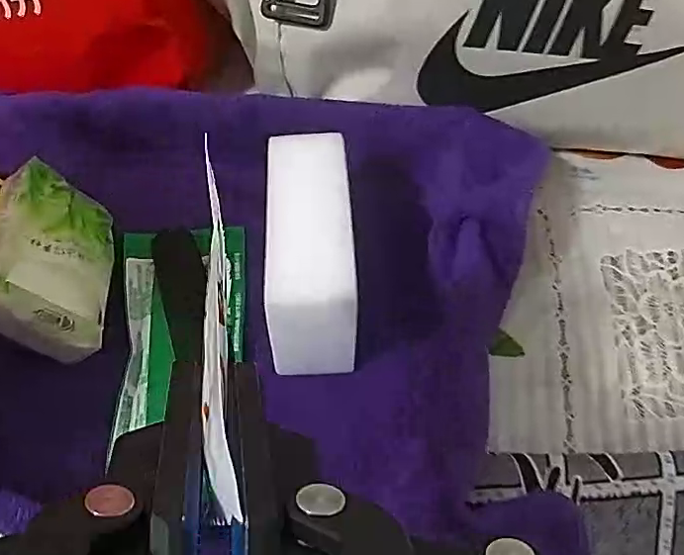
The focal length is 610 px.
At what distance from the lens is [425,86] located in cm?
26.3

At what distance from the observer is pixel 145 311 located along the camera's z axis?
9.66 inches

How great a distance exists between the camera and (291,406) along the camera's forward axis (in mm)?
224

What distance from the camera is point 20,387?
0.747ft

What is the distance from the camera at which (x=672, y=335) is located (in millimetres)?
236

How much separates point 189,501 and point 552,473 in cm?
15.8

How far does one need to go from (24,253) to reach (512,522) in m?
0.20

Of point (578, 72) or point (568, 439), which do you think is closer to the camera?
point (568, 439)

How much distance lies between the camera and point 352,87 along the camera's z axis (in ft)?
0.90

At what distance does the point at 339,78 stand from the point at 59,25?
0.15 m

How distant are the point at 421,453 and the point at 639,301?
130 millimetres

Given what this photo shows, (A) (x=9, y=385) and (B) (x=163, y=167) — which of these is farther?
(B) (x=163, y=167)

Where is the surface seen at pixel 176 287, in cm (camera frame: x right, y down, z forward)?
(-6.9, 0.5, 24.9)

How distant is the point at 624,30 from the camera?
0.24 meters

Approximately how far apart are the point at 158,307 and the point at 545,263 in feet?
0.55

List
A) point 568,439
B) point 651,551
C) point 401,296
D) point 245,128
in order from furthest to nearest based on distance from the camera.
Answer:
point 245,128 → point 401,296 → point 568,439 → point 651,551

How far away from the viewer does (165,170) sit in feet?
0.96

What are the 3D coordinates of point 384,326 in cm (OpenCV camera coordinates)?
(1.7, 1.9, 23.8)

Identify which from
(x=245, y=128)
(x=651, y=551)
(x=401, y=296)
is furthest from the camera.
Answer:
(x=245, y=128)

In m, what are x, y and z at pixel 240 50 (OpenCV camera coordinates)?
(-0.057, -0.134, 0.339)

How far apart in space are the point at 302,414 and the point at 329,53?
15.7 centimetres

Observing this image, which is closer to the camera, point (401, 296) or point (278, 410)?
point (278, 410)

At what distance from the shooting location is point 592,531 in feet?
0.61
